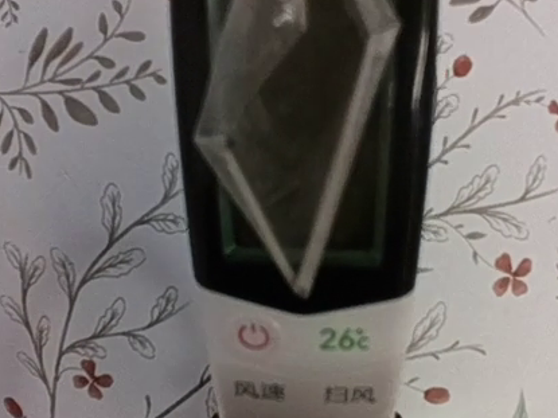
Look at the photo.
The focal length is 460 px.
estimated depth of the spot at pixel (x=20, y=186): 0.125 m
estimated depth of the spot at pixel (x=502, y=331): 0.122 m
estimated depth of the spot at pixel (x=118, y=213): 0.125 m
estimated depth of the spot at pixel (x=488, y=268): 0.123 m
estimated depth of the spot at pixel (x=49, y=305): 0.124 m
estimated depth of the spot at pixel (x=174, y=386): 0.123 m
